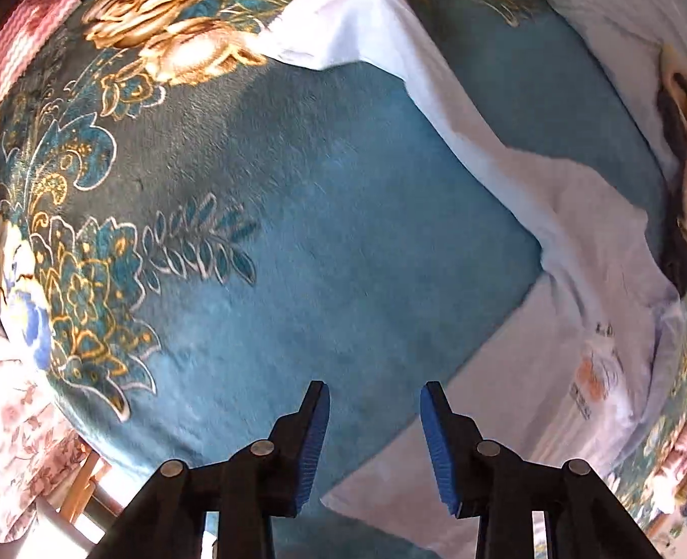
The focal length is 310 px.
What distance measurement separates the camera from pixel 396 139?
221mm

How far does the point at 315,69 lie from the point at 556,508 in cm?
29.5

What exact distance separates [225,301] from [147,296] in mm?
66

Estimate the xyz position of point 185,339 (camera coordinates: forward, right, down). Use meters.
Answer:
(0.204, -0.117, 0.042)

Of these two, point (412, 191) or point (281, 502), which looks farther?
point (412, 191)

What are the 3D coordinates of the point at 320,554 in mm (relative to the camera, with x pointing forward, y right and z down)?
(218, -30, 272)

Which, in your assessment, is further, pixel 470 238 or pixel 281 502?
pixel 470 238

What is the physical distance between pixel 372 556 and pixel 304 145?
0.381m

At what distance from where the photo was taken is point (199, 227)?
0.208m

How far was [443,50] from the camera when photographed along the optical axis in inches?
8.60

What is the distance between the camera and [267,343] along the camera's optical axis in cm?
21.3

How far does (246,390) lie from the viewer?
211mm

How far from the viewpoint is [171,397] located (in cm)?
20.0

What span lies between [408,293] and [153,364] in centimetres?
20.5

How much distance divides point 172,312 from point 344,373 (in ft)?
0.451

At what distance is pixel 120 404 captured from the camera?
19.2 centimetres

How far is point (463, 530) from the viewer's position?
0.228m

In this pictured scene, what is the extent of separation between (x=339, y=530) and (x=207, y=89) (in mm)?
403

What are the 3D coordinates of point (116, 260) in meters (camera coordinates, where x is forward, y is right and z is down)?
(0.197, -0.180, -0.017)

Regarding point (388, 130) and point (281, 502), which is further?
point (388, 130)

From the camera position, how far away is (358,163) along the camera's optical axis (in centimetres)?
21.8
